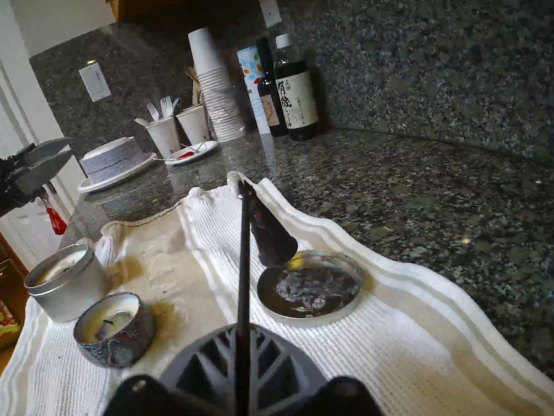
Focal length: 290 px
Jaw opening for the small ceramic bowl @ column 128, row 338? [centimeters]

6 cm

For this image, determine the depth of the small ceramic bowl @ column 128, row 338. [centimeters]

21 cm

